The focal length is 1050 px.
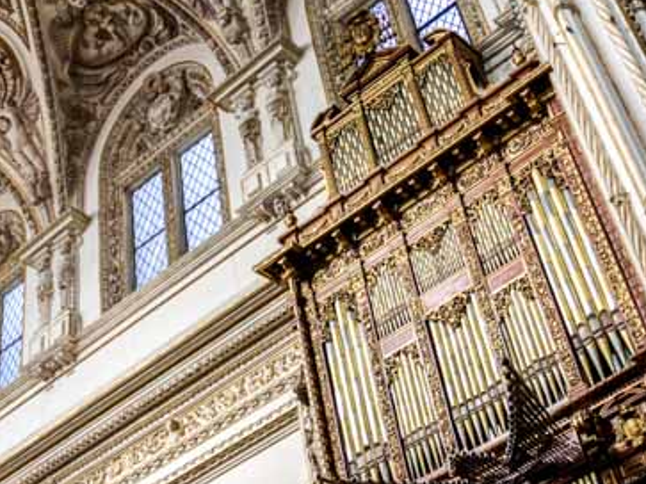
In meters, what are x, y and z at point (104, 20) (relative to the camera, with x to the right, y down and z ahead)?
(-3.28, -3.31, 15.47)

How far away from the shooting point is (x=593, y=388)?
738 centimetres

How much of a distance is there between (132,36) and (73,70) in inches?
43.2

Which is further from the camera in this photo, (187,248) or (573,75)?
(187,248)

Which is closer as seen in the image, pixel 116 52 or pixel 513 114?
pixel 513 114

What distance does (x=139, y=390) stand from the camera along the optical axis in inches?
473

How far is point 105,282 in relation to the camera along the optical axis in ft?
46.3

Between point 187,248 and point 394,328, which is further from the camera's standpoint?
point 187,248

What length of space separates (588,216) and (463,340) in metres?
1.38

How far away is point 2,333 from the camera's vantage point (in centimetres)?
1588

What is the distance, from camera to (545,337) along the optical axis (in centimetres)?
786

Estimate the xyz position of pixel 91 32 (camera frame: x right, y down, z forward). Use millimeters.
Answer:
(-3491, -3152, 15603)

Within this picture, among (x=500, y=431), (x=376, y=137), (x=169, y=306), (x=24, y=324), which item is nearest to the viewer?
(x=500, y=431)

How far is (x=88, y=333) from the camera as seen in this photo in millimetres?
13593

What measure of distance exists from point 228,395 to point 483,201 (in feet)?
12.3

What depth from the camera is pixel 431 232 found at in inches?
362

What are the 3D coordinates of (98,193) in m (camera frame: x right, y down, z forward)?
(-3.27, -0.71, 15.23)

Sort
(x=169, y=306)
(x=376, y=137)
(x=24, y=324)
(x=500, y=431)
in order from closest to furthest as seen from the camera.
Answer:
(x=500, y=431)
(x=376, y=137)
(x=169, y=306)
(x=24, y=324)

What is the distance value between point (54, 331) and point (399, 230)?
21.1 feet

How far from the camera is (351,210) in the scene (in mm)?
9766

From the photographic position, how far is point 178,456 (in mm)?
11217

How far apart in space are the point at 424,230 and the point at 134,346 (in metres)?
4.90

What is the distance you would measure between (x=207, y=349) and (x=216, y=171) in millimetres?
3074
